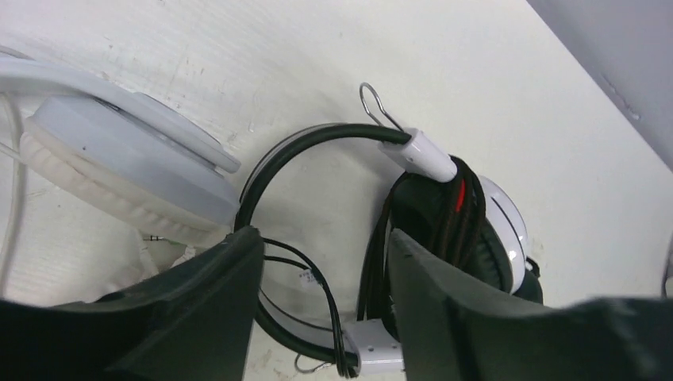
Does the spot at pixel [428, 56] fall at a range of less than 10 cm from the camera? Write 1 for yes and 0 for no. 0
Report the point-to-point distance between the spot at pixel [428, 56] and the spot at pixel [307, 200]. [centimetres] No need to be exact. Leave out the unit. 15
i need the depth for the spot at pixel [292, 275]
[centimetres] No need to be exact. Leave out the unit. 24
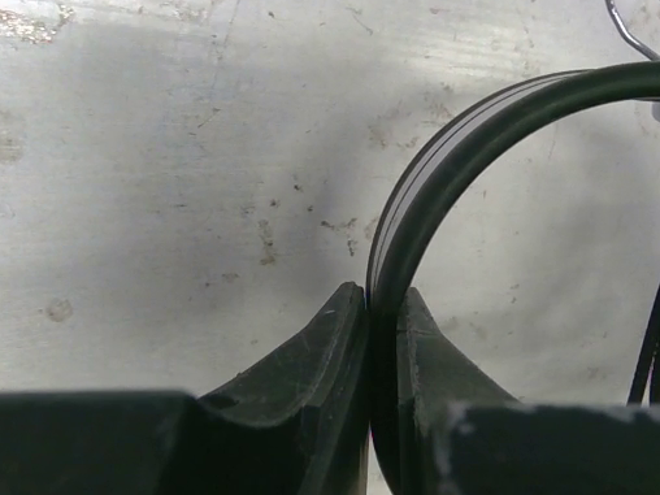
Does the spot at pixel [415, 320] fall at a range of less than 30 cm from the camera? Write 1 for yes and 0 for no. 1
Report the point-to-point distance between the spot at pixel [576, 60] and the spot at pixel [550, 105]. [centimetres] No need to be exact. Leave out the unit. 12
i need the depth for the spot at pixel [576, 60]
[centimetres] No need to be exact. Leave out the unit. 21
